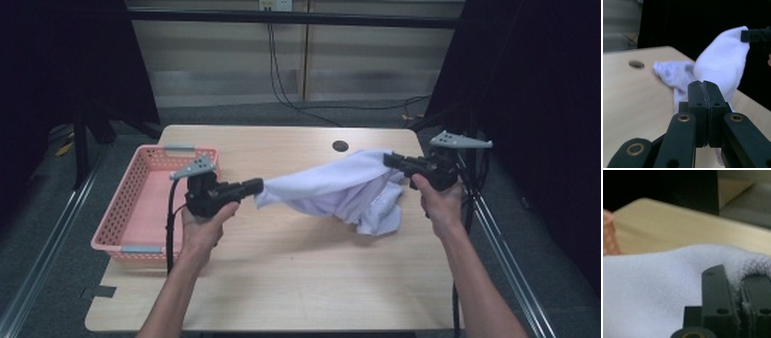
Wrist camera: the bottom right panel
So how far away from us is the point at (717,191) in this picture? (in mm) 1544mm
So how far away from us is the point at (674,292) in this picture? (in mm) 144mm
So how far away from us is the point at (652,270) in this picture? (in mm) 161mm
